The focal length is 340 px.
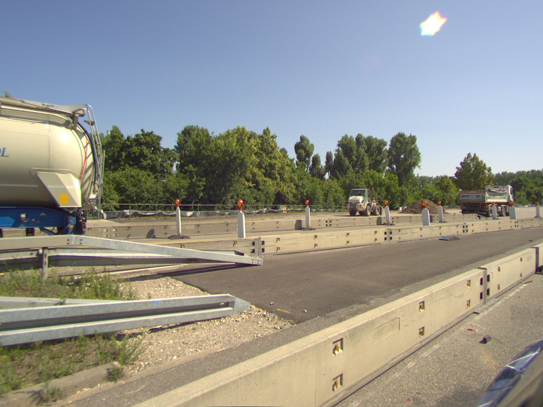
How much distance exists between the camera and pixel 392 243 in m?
12.8

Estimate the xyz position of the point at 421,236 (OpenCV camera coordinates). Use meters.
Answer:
(6.05, 1.30, 14.20)

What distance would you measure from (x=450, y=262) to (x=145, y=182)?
79.2ft

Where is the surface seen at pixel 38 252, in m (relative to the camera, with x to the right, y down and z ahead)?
(-3.71, 0.75, 5.10)

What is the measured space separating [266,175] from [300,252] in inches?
1229

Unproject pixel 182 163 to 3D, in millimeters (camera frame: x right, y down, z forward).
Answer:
(-10977, -4674, 40662)

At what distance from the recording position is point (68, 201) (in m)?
8.41

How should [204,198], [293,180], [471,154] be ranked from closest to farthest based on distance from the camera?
[204,198], [293,180], [471,154]

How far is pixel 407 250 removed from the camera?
10.7 metres

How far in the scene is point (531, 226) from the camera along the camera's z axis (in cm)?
2064

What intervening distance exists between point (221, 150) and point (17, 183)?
74.3ft

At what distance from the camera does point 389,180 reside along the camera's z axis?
64.4 m

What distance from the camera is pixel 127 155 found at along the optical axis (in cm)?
3378

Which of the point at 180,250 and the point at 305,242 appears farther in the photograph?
the point at 305,242

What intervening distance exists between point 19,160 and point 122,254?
378 centimetres

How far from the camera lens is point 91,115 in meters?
8.71

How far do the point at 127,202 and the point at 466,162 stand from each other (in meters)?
80.7

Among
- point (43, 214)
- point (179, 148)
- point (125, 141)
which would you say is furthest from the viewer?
point (179, 148)

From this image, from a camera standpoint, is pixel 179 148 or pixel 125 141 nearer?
pixel 125 141

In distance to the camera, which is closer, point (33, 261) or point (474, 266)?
point (33, 261)

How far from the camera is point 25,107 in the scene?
25.5 feet

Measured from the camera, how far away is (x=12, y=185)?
290 inches

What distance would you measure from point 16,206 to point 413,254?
34.9 feet
